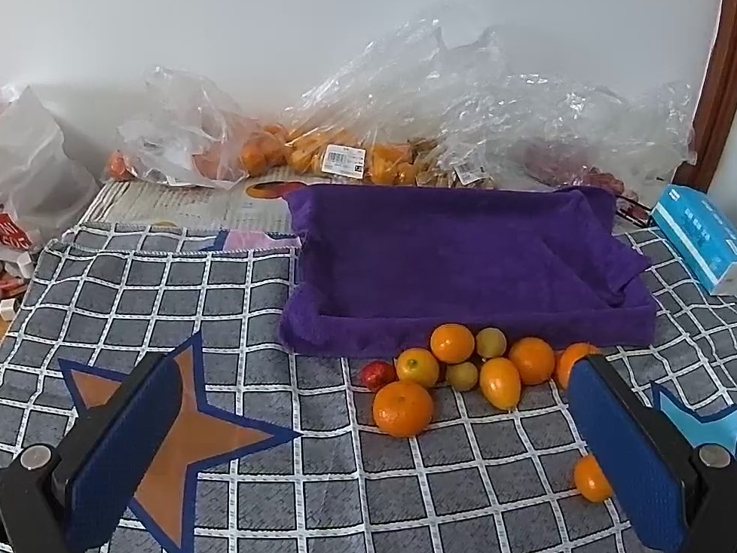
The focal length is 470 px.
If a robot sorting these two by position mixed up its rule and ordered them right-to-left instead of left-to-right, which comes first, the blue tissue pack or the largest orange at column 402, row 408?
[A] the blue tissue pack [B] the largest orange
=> A
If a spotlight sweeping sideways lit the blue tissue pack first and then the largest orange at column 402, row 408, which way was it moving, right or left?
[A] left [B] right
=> A
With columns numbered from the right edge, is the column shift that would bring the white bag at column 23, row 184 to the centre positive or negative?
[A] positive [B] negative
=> B
